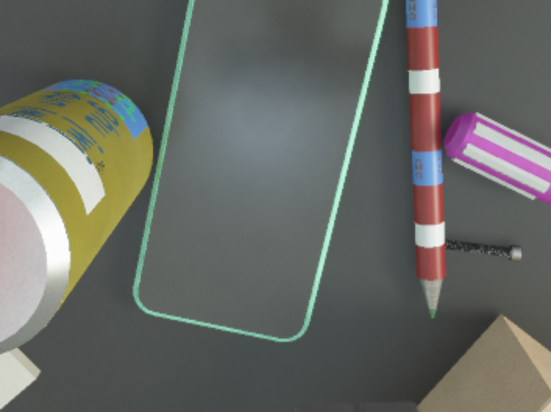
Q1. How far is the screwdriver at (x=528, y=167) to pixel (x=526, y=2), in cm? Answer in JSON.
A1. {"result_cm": 6.1}

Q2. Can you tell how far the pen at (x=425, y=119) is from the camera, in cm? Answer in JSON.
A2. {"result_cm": 30.5}

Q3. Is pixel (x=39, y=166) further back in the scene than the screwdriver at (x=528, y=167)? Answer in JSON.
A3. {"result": false}

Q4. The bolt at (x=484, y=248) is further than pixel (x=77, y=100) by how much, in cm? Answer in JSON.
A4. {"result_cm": 5.8}

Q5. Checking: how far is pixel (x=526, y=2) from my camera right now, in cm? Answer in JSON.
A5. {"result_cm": 30.4}

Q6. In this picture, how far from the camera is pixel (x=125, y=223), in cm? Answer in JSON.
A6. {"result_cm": 32.8}

